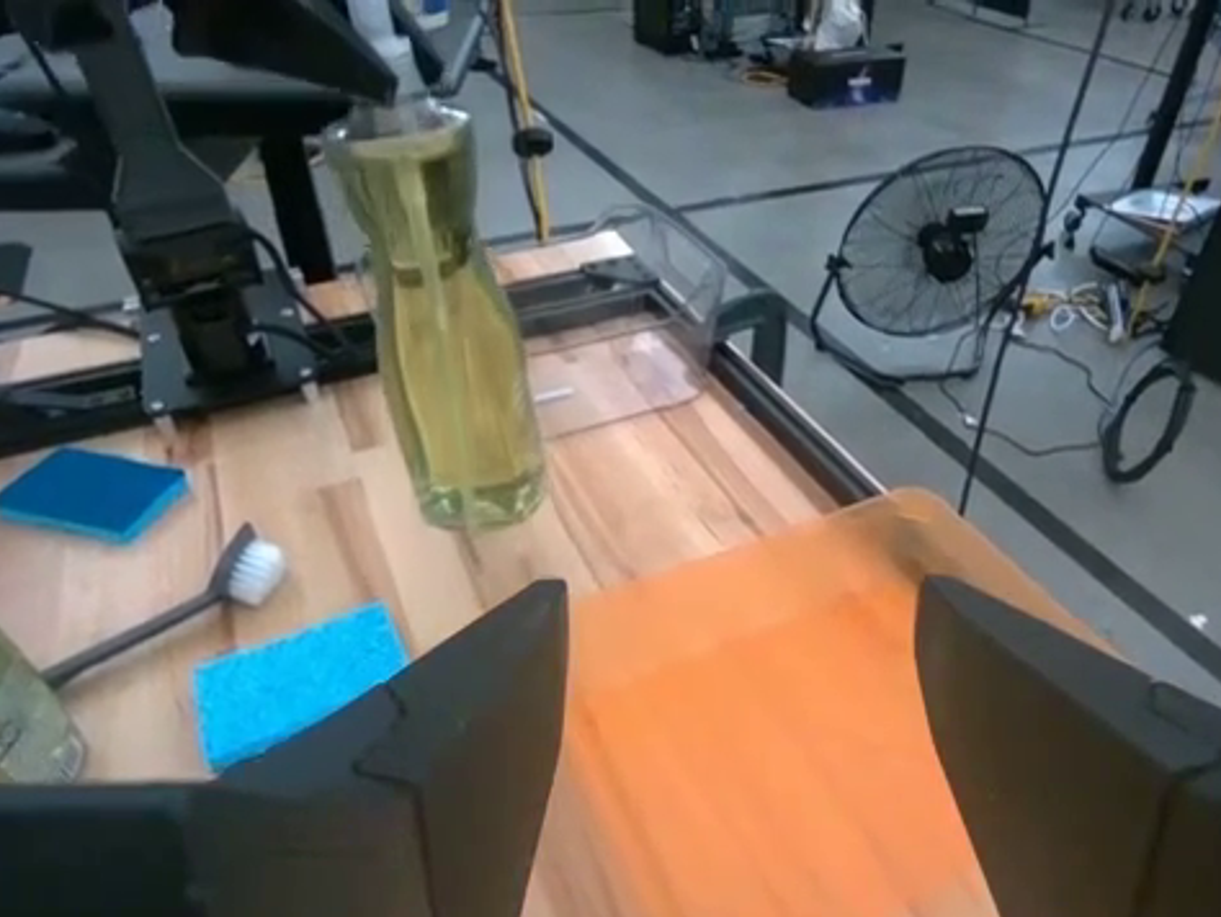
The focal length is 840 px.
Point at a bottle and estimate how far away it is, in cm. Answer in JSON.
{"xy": [400, 150], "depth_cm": 33.3}
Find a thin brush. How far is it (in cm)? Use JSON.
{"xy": [251, 567], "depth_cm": 49.2}
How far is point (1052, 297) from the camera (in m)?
2.527
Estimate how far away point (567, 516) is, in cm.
56.7
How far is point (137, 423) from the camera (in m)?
0.631
